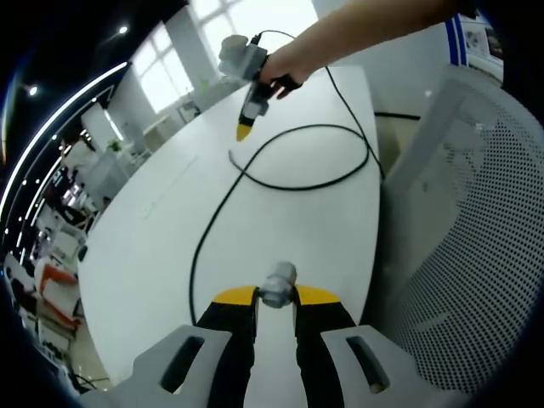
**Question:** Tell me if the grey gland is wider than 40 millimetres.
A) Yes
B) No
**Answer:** B

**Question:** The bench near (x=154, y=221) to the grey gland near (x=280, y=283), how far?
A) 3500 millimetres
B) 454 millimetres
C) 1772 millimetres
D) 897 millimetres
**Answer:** B

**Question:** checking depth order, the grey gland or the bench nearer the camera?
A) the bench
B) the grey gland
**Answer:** B

